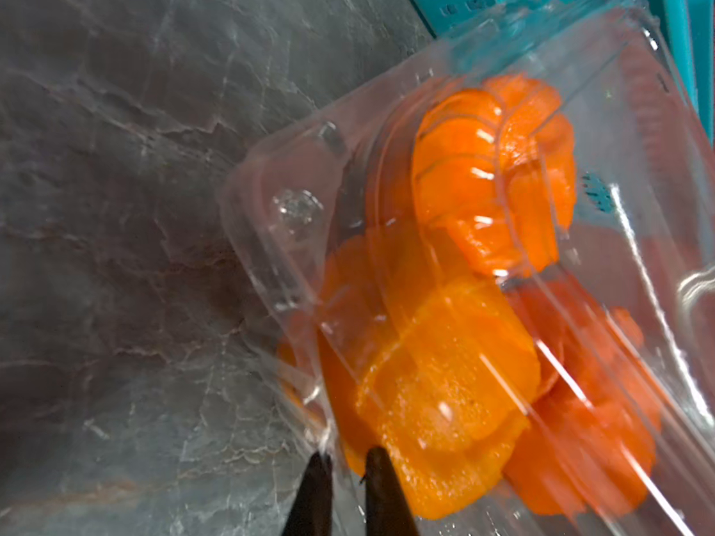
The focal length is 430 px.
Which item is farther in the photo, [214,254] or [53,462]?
[214,254]

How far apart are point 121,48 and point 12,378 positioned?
7.8 centimetres

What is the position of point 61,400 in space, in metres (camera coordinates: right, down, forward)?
(-0.069, 0.028, 0.102)

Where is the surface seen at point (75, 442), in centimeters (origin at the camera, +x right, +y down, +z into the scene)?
(-6.7, 3.8, 10.5)

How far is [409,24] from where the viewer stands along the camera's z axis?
0.665 ft

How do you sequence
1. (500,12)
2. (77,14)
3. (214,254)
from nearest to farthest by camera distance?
(77,14) < (214,254) < (500,12)

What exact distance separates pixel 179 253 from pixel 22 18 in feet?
0.204

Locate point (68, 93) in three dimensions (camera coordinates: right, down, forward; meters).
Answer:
(-0.069, -0.039, 0.098)

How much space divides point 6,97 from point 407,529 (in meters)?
0.114

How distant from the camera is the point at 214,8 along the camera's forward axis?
12.4cm

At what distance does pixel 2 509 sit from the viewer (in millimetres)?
95

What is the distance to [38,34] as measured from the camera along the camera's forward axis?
0.092m

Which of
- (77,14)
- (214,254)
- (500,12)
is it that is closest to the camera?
(77,14)

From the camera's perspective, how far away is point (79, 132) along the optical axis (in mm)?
100

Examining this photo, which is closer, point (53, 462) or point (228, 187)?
point (53, 462)

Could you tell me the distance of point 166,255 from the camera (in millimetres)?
118

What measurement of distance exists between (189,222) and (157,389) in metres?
0.043

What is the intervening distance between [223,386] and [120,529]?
0.040 meters

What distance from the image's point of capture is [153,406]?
0.119 m

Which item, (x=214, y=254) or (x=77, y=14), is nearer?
(x=77, y=14)

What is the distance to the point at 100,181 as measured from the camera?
0.344 ft

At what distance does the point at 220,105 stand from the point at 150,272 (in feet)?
0.168

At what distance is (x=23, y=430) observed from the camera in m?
0.097
